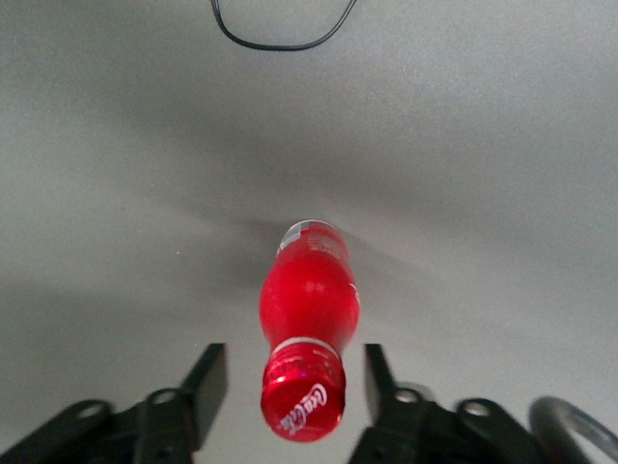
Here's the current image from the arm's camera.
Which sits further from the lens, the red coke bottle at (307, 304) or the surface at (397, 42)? surface at (397, 42)
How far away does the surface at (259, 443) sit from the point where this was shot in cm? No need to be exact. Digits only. 33
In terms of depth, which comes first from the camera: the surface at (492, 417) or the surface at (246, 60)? surface at (492, 417)
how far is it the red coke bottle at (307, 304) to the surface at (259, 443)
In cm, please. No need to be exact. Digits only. 24
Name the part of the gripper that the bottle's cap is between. The two black fingers
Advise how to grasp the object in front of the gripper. Close gently around its sides, without crushing it
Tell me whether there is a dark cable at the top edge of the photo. Yes, a dark cable loops down from the top edge.
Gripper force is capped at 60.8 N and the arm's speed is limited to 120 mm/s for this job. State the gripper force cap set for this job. 60.8 N
